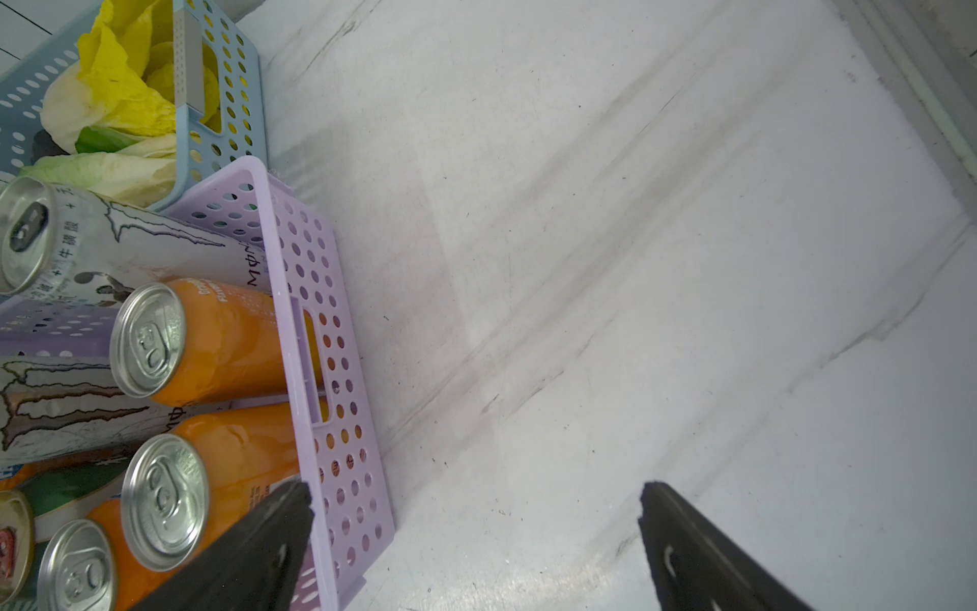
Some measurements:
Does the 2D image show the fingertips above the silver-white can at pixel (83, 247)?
Nope.

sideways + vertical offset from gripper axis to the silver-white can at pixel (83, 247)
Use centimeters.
Left: 19.0 centimeters, then up: 3.8 centimeters.

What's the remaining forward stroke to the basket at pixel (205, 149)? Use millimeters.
204 millimeters.

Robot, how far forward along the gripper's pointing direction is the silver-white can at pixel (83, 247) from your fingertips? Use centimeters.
9.4 centimeters.

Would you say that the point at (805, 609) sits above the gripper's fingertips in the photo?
Nope.

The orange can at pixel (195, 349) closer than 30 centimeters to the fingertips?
Yep.

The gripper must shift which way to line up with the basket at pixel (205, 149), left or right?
Left.

